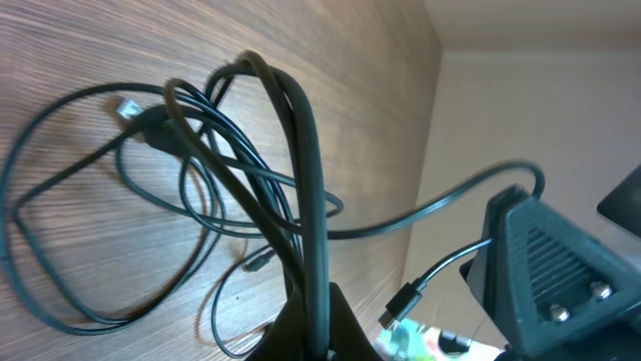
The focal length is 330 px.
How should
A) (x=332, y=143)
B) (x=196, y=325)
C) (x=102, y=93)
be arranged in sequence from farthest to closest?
1. (x=332, y=143)
2. (x=196, y=325)
3. (x=102, y=93)

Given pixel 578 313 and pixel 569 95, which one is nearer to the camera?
pixel 578 313

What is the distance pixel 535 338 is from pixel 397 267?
2.442ft

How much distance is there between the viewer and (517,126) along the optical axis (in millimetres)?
818

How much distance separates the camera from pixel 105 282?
0.194m

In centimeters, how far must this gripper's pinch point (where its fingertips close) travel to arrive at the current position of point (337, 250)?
40.5

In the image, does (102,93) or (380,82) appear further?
(380,82)

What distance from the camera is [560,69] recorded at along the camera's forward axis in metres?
0.780

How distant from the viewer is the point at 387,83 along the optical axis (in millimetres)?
549

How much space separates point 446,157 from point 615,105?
15.02 inches

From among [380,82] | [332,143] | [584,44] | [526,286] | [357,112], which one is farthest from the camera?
[584,44]

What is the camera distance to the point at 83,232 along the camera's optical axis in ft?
0.584

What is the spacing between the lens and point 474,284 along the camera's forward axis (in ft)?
0.603

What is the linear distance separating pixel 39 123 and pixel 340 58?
1.028 feet

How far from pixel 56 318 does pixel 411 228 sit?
34.18 inches

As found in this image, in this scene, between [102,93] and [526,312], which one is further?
[102,93]

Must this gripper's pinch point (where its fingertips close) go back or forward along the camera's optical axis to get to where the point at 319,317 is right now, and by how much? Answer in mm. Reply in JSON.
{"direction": "back", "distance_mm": 31}

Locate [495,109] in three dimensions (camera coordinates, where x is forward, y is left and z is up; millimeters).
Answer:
(841, -453, 187)

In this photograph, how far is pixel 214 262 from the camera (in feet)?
0.891

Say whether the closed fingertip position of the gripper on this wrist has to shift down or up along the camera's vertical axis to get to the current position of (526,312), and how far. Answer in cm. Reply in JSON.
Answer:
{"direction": "down", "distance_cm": 2.7}

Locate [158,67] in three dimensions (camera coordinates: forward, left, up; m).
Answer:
(0.198, 0.100, 0.070)

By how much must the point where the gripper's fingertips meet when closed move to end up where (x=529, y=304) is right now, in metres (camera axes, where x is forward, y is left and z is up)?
(0.055, -0.098, -0.023)

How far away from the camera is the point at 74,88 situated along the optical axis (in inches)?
6.39

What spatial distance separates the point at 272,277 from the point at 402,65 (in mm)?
456

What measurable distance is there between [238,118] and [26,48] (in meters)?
0.138

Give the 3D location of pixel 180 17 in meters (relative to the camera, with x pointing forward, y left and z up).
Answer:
(0.205, 0.089, 0.104)

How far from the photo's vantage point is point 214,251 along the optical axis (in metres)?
0.269
